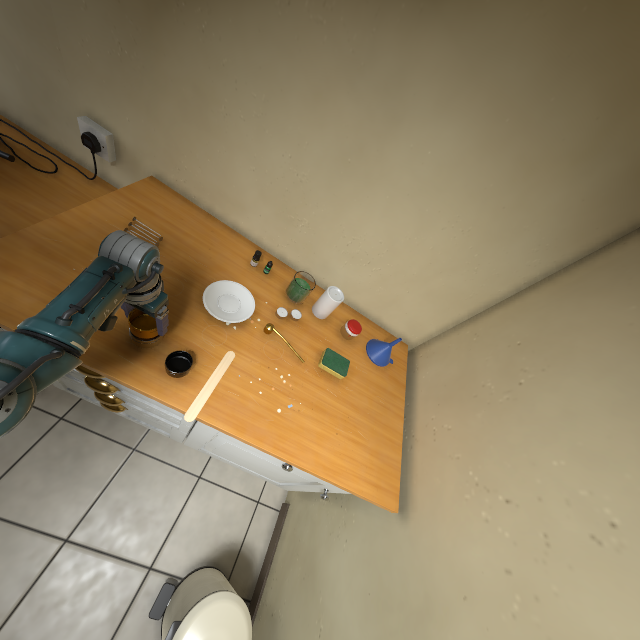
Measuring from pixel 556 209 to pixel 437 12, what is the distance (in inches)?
19.20

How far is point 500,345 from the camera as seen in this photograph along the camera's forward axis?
0.72m

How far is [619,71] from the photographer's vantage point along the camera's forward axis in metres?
0.43

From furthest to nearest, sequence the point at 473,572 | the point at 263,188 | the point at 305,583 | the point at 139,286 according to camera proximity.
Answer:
1. the point at 305,583
2. the point at 263,188
3. the point at 473,572
4. the point at 139,286

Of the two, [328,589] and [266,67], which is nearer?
[266,67]

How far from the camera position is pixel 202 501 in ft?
3.83

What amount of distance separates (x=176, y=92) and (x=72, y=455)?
141.6 cm

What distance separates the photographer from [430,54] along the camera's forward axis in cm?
47.9

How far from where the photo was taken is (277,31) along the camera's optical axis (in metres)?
0.52

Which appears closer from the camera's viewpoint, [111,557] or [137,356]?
[137,356]

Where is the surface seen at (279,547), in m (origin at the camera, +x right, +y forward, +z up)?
(-0.189, 1.137, -1.061)

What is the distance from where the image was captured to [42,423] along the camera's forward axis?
104.3cm

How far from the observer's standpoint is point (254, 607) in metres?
1.03

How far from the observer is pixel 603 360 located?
0.50 meters

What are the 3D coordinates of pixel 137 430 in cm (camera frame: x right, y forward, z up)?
(-88.4, 118.1, -53.5)

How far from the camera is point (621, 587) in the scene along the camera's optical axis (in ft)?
1.14

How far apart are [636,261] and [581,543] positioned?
585mm

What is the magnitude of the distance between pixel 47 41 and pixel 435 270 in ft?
4.12

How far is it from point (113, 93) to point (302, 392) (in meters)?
1.01

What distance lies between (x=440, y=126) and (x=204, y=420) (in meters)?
0.85

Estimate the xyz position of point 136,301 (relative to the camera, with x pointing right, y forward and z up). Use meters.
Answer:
(-0.307, 0.408, 0.031)

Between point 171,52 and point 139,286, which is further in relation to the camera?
point 171,52

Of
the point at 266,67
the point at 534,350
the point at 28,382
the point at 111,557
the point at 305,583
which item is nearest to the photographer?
the point at 28,382
